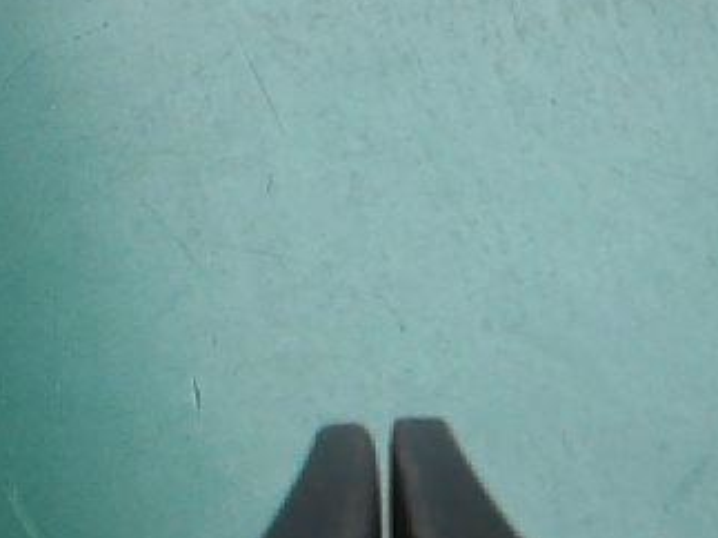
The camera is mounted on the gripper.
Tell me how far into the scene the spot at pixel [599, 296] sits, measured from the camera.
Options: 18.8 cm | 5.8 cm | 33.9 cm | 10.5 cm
33.9 cm
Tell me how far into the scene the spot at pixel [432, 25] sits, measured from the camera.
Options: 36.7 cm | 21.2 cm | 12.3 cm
36.7 cm
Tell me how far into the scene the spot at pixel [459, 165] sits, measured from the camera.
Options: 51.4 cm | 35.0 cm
35.0 cm
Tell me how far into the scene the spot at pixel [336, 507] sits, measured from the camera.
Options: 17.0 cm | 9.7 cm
9.7 cm
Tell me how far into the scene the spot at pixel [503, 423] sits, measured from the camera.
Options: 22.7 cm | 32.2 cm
32.2 cm
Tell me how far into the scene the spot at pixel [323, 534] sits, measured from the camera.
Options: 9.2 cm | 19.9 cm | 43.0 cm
9.2 cm
